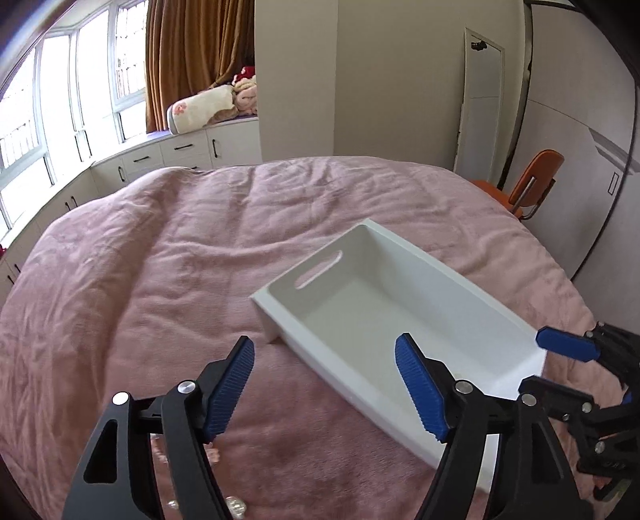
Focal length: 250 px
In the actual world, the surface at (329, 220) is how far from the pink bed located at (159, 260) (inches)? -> Roughly 13.2 inches in a straight line.
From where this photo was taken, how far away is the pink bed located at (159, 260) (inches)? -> I'd estimate 14.5 inches.
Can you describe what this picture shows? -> A robot's black and blue grippers are over a bed with a pink cover and a white tray on it, in a bright room with windows, white cabinets and an orange chair.
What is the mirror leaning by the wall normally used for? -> It is used for looking at your own reflection.
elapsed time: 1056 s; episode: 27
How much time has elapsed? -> 1056 s
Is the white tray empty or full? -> It is empty.
